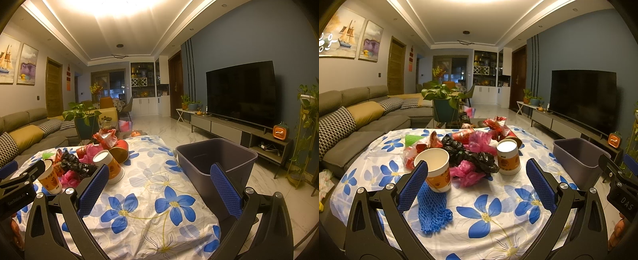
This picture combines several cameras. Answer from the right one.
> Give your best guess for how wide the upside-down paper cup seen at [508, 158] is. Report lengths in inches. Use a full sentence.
A gripper closing on the upside-down paper cup seen at [508, 158] needs an opening of about 2.2 in.
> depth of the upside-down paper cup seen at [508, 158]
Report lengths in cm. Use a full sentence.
Measured from the camera, the upside-down paper cup seen at [508, 158] is 29.2 cm away.
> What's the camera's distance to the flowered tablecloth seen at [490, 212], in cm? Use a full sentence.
From the viewpoint of this photo, the flowered tablecloth seen at [490, 212] is 20.6 cm away.
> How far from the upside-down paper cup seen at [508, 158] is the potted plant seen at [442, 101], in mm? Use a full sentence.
A straight line from the potted plant seen at [442, 101] to the upside-down paper cup seen at [508, 158] would be 565 mm long.
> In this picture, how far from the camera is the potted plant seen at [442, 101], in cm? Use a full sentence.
The potted plant seen at [442, 101] appears at a camera distance of 71.6 cm.
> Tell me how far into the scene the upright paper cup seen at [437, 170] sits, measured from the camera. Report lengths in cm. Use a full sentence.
The upright paper cup seen at [437, 170] appears at a camera distance of 20.0 cm.
